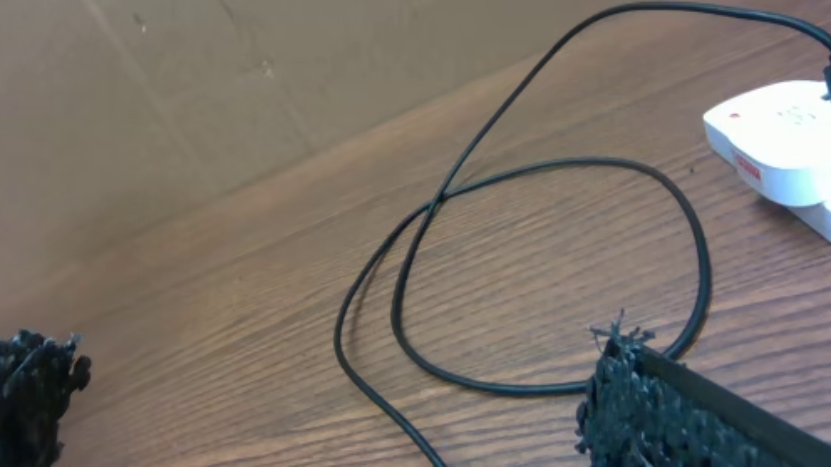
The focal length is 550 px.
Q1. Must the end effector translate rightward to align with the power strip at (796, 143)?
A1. Yes

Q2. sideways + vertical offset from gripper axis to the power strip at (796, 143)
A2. 0.213 m right, 0.024 m down

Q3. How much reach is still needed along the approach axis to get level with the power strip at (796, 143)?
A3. 0.161 m

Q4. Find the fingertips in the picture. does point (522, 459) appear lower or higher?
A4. Lower

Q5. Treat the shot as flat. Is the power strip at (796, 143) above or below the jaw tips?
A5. Above

